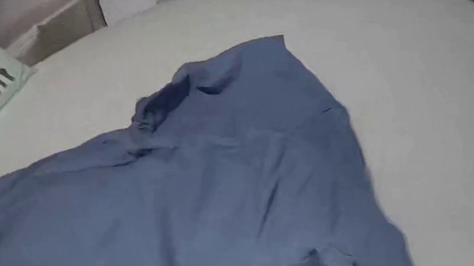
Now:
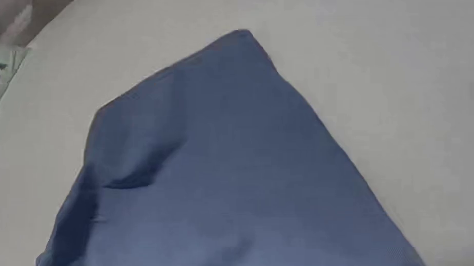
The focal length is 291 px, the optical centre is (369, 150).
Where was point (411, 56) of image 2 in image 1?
[334, 93]
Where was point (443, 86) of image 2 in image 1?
[348, 107]
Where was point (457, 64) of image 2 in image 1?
[360, 96]
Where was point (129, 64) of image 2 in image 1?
[150, 90]
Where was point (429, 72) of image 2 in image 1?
[342, 100]
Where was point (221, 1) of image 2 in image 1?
hidden
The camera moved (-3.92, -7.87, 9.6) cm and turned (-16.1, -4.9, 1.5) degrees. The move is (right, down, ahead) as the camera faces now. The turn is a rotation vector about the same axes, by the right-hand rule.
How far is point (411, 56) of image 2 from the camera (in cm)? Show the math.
In image 1: (334, 93)
Lens distortion: small
With the camera's turn undone = (334, 93) rotated by (16.1, 4.9, -1.5) degrees = (354, 2)
Parallax in x = 354 - 411 = -57 px
Pixels from centre = 354 - 369 = -15 px
Depth = (focal length * move right - pixels from centre * move ahead) / parallax = (291 * (-3.92) - (-15) * 9.6) / (-57) = (-1140.72 - (-144)) / (-57) = -996.72 / (-57) = 17.5 cm
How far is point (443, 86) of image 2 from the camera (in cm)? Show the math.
In image 1: (348, 107)
Lens distortion: small
With the camera's turn undone = (348, 107) rotated by (16.1, 4.9, -1.5) degrees = (370, 18)
Parallax in x = 370 - 443 = -73 px
Pixels from centre = 370 - 369 = 1 px
Depth = (focal length * move right - pixels from centre * move ahead) / parallax = (291 * (-3.92) - 1 * 9.6) / (-73) = (-1140.72 - 9.6) / (-73) = -1150.32 / (-73) = 15.8 cm
